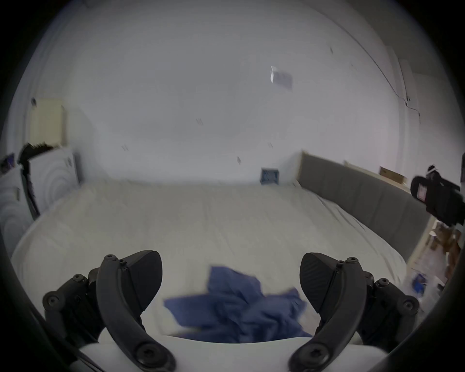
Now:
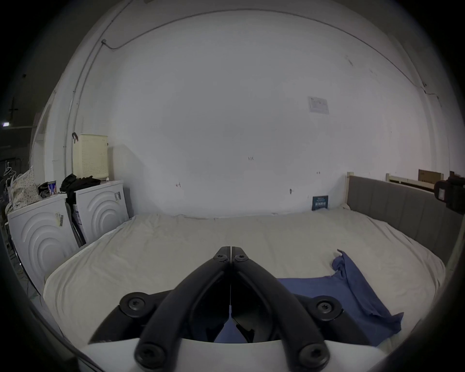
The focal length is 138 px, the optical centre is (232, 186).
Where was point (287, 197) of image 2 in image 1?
[235, 167]
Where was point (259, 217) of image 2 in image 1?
[203, 184]
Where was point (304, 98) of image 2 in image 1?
[268, 71]
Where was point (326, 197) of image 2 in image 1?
[276, 171]
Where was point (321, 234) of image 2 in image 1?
[262, 204]
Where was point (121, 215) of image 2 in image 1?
[71, 182]
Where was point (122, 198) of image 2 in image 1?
[72, 164]
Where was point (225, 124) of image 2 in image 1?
[179, 87]
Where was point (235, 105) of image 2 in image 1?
[192, 68]
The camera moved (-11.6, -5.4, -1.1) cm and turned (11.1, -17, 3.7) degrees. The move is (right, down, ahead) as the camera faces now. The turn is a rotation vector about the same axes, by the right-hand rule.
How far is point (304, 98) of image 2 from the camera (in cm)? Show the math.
Same point in image 1: (268, 71)
Lens distortion: too large to triangulate
Depth by eye ~ 97.9 cm
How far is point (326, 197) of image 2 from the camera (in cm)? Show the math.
Same point in image 1: (276, 171)
Lens distortion: too large to triangulate
Depth by eye ~ 110.5 cm
